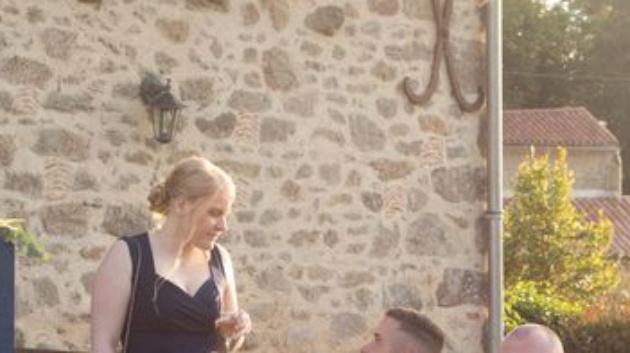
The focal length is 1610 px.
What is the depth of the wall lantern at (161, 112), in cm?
724.6
